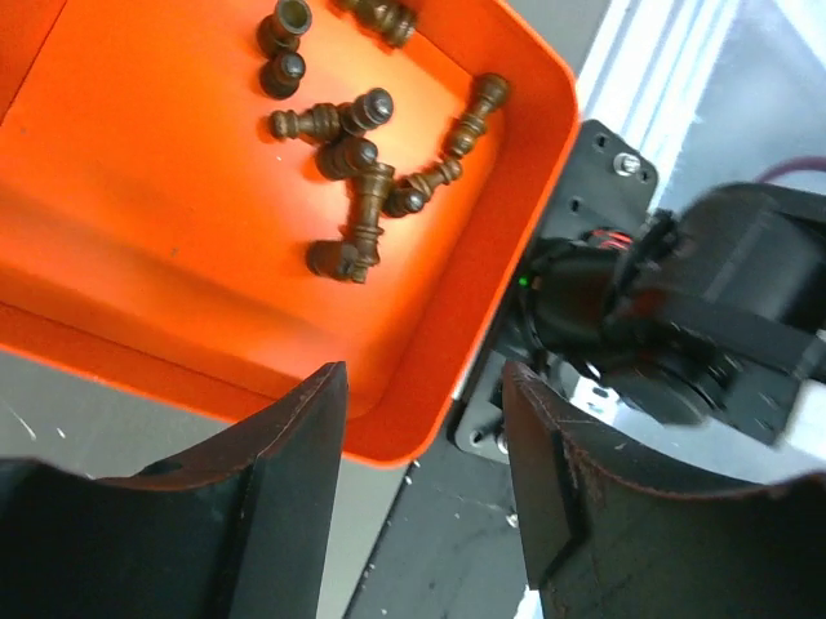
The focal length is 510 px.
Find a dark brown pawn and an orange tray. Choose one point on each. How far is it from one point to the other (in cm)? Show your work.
Dark brown pawn: at (345, 157), depth ≈ 20.3 cm
Orange tray: at (159, 222), depth ≈ 20.1 cm
Gap in the image plane ≈ 7.9 cm
Depth gap = 20.3 − 20.1 = 0.2 cm
Distance = √(gap in the image plane² + depth gap²) = √(7.9² + 0.2²) = 7.9 cm
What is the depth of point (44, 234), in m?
0.185
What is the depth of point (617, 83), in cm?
29.3
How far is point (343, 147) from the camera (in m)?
0.202
